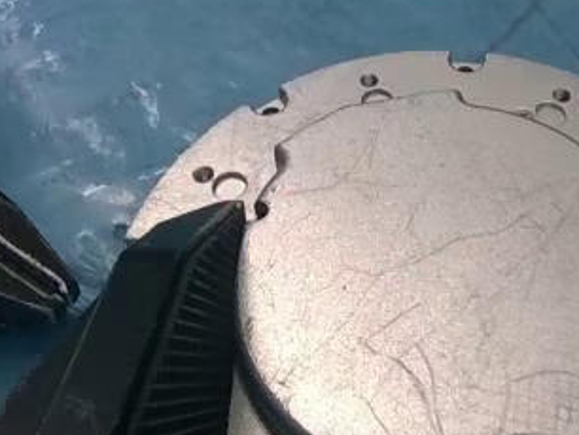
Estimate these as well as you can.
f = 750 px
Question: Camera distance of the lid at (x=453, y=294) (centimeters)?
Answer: 9.6

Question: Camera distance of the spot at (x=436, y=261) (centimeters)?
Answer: 9.9

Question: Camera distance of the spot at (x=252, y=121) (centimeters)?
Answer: 12.3

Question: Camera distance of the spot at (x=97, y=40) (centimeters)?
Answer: 20.0

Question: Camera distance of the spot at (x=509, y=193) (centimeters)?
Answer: 10.4

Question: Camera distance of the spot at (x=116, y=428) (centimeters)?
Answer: 6.4

